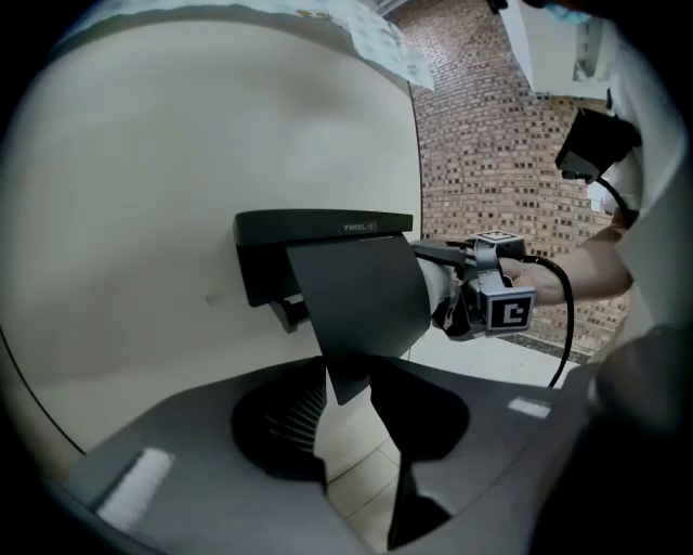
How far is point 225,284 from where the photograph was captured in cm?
15.9

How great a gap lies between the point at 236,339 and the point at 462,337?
0.304 meters

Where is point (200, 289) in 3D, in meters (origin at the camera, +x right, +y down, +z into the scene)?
(-0.158, 0.015, 0.142)

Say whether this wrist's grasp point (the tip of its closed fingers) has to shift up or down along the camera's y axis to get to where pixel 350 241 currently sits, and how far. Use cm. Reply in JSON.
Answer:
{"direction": "up", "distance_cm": 8.0}

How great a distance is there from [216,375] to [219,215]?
0.649 feet

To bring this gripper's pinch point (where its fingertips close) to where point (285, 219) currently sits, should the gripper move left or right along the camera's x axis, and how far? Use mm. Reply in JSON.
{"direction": "left", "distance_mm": 50}

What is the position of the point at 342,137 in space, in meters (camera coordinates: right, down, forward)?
(-0.006, -0.216, 0.209)

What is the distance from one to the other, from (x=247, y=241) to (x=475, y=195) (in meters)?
1.914

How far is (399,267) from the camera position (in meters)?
0.150

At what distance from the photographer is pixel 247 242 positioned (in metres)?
0.082

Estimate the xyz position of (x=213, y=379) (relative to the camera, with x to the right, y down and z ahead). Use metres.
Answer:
(-0.173, 0.136, 0.156)

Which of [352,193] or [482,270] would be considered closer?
[482,270]

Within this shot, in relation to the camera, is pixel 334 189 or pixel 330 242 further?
pixel 334 189

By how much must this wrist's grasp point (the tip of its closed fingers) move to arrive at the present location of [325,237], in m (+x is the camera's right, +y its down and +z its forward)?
(-0.023, -0.081, 0.005)

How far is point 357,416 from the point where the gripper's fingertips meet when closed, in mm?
446

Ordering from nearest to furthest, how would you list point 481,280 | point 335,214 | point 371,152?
point 335,214, point 481,280, point 371,152

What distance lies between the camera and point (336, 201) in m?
0.227

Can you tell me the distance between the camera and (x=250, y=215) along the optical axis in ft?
0.259

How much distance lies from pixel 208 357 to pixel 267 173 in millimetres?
234

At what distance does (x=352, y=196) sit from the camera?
0.243 m

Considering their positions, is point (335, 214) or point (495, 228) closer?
point (335, 214)

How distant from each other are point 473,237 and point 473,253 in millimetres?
42

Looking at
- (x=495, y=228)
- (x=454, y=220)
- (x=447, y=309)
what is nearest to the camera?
(x=447, y=309)

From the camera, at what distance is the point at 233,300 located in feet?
0.545

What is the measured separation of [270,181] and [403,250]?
0.172 meters

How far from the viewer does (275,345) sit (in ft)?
0.678

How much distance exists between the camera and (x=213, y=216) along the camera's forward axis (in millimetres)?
139
